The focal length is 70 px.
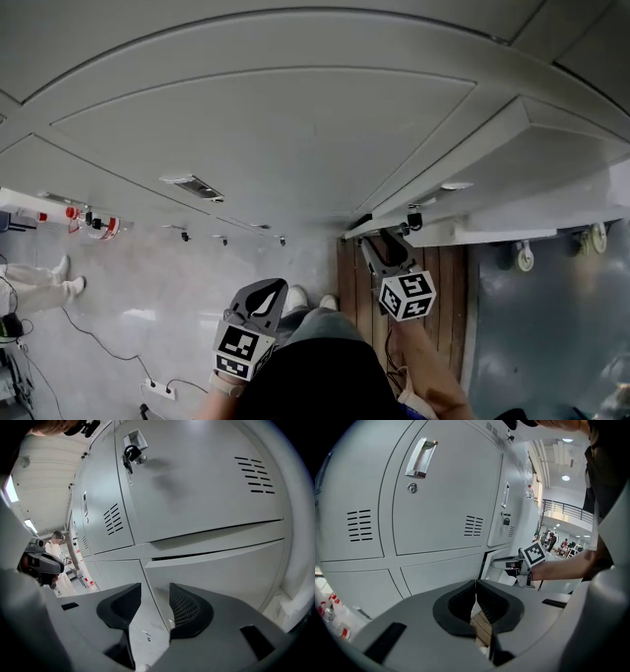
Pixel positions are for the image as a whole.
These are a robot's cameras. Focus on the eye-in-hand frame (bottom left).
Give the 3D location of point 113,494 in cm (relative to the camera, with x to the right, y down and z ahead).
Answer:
(-10.1, -11.8, 13.9)

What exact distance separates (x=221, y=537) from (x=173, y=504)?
7.8 centimetres

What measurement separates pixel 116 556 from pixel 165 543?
150 mm

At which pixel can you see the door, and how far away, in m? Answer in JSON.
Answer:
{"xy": [216, 568], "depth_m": 0.076}

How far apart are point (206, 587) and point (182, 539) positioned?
0.091m

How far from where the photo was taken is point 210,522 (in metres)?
0.077

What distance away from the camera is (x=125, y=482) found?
0.391 feet

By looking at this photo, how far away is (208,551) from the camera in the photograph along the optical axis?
94 mm

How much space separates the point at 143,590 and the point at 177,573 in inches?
5.17

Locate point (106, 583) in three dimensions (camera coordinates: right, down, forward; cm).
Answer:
(-23.8, 18.1, 29.1)

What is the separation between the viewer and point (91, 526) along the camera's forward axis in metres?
0.222

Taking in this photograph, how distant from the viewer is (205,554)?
0.100 m

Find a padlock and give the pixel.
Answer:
[129,453]

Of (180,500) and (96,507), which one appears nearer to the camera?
(180,500)

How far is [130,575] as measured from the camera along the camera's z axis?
18.7cm

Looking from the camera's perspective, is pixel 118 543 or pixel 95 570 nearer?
pixel 118 543

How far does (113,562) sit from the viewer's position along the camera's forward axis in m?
0.206

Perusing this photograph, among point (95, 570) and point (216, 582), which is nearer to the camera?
point (216, 582)

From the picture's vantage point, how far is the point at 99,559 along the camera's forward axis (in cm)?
25.4
